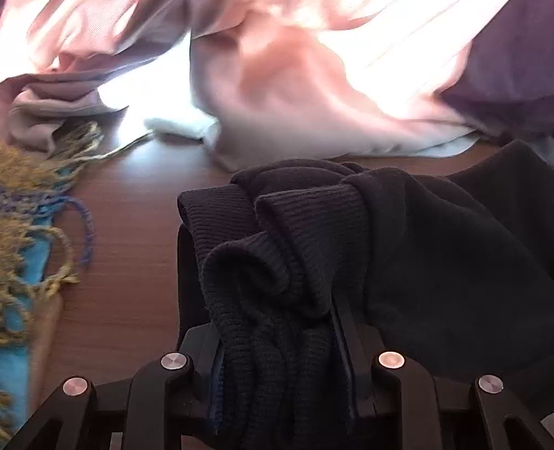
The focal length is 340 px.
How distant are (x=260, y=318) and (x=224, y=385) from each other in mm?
23

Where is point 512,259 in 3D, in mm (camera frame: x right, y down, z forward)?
(115, 18, 135)

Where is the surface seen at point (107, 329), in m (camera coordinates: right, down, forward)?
(-0.118, 0.073, 0.205)

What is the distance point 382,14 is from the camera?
0.861 feet

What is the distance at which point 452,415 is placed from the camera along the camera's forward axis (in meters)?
0.062

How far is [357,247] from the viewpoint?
0.358 feet

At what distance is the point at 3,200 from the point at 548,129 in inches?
30.22

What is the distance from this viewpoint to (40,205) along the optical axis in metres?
0.236

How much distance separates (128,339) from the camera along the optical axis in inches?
8.02

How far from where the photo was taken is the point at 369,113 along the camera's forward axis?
0.355 metres

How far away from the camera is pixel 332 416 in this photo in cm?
8.8

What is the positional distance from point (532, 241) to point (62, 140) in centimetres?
41.2

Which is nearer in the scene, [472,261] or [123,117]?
[472,261]

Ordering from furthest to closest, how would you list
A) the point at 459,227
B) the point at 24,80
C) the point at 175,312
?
the point at 24,80 > the point at 175,312 > the point at 459,227

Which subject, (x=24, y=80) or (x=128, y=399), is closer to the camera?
(x=128, y=399)

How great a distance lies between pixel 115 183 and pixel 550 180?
35.5 cm

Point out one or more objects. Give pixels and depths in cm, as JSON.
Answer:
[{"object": "wooden table", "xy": [132, 197], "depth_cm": 28.0}, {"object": "dark ribbed-knit pants", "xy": [394, 257], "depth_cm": 11.7}]

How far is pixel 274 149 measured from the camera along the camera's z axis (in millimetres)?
304
